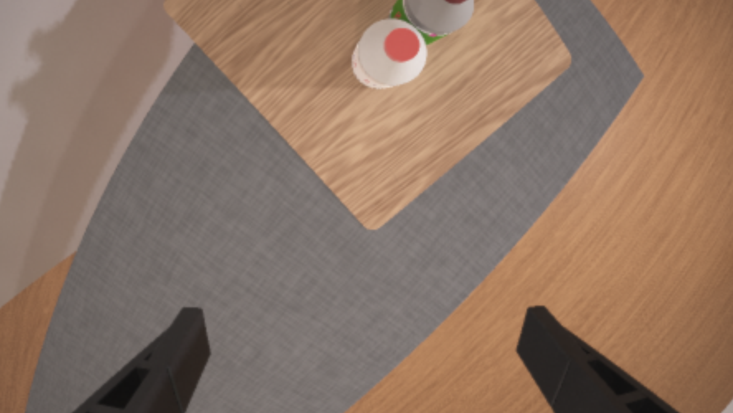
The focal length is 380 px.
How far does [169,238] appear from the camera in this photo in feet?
1.63

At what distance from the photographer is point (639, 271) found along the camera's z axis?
61.95 inches

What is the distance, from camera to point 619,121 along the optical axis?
1.35m

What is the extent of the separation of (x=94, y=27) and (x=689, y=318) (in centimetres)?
301.4

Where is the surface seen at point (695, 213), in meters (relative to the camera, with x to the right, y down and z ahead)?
(1.777, 0.008, 1.534)

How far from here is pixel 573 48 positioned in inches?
19.03

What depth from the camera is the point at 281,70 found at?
1.493 ft

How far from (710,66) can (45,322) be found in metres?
3.57

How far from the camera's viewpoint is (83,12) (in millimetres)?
515

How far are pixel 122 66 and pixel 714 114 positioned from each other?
99.37 inches

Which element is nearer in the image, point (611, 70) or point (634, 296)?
point (611, 70)

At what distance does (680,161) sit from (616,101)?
1.48m

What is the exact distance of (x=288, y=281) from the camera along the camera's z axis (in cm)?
53.3

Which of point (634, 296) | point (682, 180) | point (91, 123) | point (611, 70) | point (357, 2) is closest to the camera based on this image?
point (357, 2)

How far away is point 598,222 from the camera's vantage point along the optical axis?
1.47m

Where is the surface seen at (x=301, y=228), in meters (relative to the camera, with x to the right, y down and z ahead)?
(-0.089, 0.030, 0.515)
